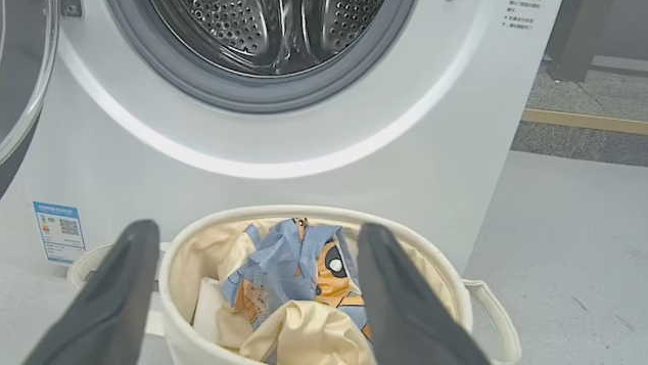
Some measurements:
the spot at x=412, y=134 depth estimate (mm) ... 575
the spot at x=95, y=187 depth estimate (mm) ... 645
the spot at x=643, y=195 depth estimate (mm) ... 1183
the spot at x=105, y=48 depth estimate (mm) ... 560
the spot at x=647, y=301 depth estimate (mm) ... 875
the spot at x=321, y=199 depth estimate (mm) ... 632
